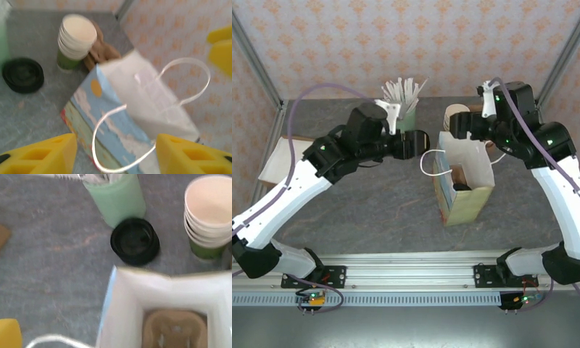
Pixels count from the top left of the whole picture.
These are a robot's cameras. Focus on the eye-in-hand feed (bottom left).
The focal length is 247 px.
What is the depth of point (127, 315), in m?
0.302
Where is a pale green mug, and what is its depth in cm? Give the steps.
Position in the image: (117, 198)
Edges: (98, 207), (140, 186)
Apparent size = √((140 − 98)² + (207 − 186)²) = 47 px
Physical size ≈ 9.7 cm
Distance from the camera = focal length × physical size / apparent size = 247 × 9.7 / 47 = 51.0 cm
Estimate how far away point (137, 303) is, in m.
0.363
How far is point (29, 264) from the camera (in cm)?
57.6
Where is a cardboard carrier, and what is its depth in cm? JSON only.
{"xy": [172, 344], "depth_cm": 42.0}
